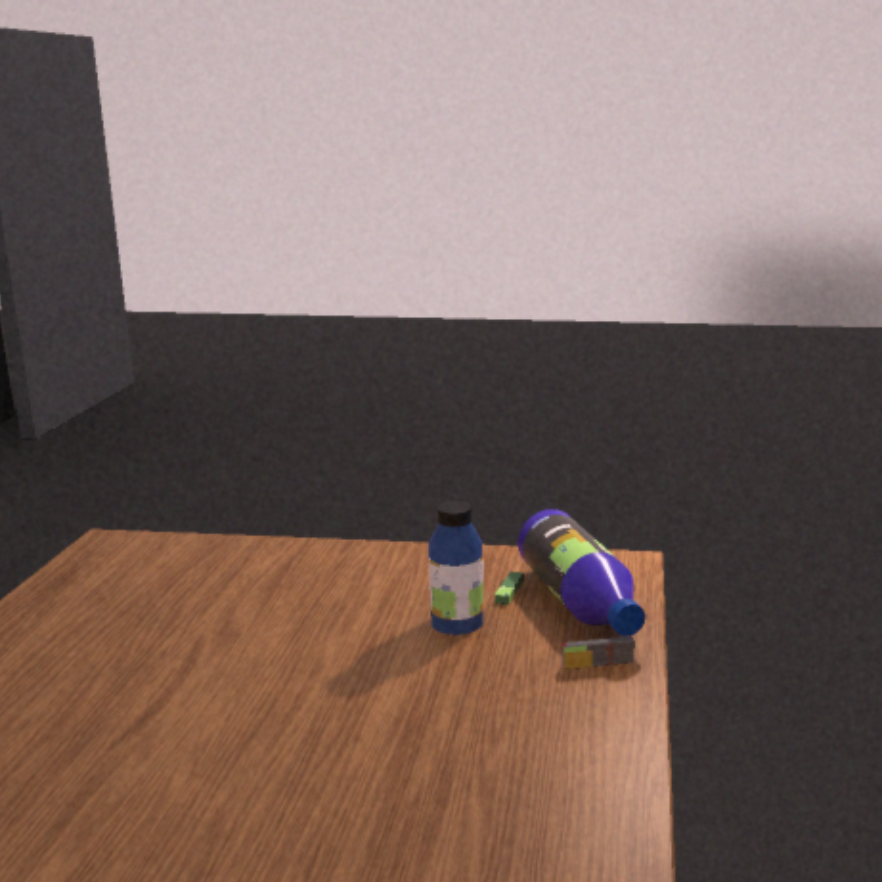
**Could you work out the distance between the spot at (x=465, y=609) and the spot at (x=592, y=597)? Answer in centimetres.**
11 cm

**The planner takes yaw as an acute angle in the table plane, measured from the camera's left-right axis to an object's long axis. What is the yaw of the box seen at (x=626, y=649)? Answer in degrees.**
6 degrees

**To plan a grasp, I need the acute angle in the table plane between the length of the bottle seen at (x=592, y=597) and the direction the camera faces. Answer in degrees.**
16 degrees

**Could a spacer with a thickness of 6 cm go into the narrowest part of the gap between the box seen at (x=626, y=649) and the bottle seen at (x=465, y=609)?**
Yes

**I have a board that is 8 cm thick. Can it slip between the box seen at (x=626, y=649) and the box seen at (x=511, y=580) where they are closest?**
Yes

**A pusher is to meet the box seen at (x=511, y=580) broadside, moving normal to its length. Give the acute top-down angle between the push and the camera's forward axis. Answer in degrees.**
70 degrees

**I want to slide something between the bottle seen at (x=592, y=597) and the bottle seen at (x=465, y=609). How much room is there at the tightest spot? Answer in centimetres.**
6 cm

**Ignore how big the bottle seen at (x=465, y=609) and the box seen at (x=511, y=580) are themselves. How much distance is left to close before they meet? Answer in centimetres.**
3 cm

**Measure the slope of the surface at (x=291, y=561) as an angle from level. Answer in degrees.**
0 degrees

